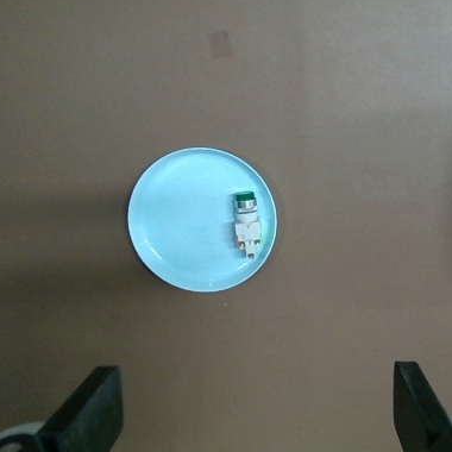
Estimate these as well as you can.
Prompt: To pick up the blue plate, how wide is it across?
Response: 18.3 cm.

